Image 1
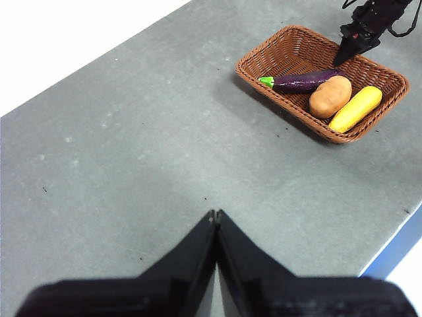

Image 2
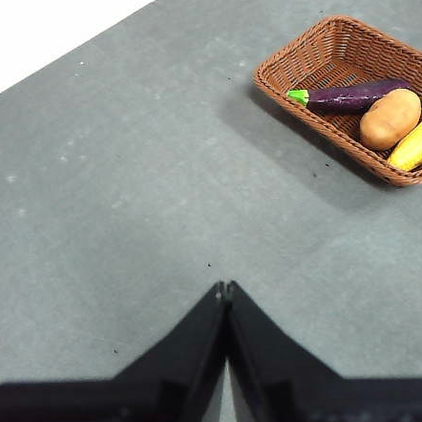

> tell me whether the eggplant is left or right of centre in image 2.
Right.
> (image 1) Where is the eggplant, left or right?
Right.
